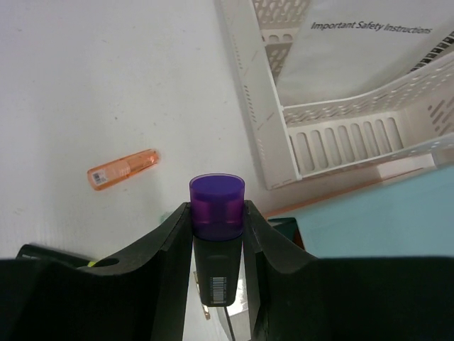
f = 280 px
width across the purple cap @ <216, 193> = 0.025 m
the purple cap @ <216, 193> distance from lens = 0.129 m
